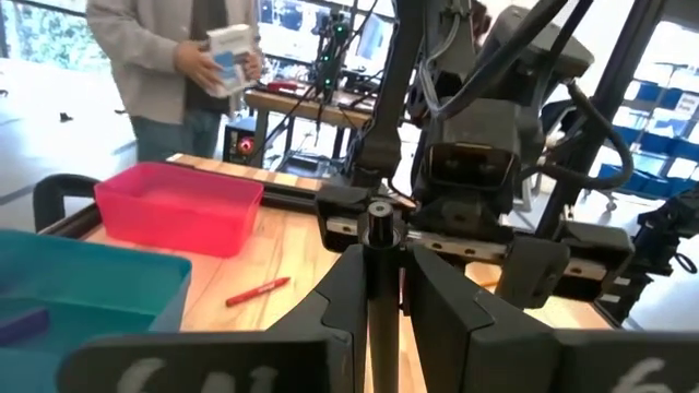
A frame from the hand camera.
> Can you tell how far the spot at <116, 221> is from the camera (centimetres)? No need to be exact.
about 43 cm
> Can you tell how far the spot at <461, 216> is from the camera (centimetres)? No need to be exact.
about 21 cm
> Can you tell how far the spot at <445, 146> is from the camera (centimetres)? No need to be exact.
about 19 cm
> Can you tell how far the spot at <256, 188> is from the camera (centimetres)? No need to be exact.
about 53 cm
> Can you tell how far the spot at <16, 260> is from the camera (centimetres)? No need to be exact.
about 32 cm
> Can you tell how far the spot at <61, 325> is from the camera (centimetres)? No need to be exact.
about 31 cm
